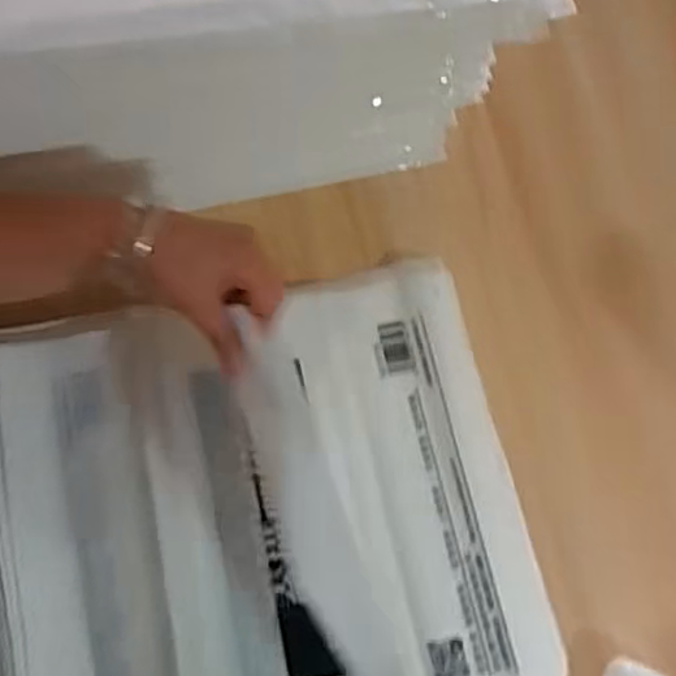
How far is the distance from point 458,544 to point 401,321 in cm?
15.5

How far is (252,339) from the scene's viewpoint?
481 mm

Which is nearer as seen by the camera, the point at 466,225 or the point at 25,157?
the point at 25,157

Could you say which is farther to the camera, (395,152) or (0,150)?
(395,152)

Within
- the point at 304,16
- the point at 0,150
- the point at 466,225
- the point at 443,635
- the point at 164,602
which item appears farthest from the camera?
the point at 466,225

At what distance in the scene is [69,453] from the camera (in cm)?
53.1

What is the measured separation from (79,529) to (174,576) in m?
0.067

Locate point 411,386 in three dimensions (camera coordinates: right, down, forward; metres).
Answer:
(0.050, 0.032, 0.609)

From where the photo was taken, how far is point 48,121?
43.7cm

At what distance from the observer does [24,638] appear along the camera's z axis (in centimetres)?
51.0

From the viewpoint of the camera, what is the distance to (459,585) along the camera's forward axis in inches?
23.03

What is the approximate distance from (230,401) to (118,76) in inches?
9.12

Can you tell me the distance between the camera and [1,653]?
0.508 metres

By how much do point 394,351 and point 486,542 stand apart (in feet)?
0.461

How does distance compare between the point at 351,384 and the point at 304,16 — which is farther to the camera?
the point at 351,384

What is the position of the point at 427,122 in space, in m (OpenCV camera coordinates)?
(0.063, -0.158, 0.595)

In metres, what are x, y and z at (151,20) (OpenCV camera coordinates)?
(-0.085, -0.145, 0.353)

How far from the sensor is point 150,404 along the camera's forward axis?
541 millimetres

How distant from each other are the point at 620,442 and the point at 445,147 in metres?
0.257

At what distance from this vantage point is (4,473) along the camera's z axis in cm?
52.0

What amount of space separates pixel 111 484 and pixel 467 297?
0.310 m

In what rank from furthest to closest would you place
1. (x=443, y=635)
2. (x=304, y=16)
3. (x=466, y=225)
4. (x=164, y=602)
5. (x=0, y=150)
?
(x=466, y=225), (x=443, y=635), (x=164, y=602), (x=0, y=150), (x=304, y=16)

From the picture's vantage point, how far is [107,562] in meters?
0.522
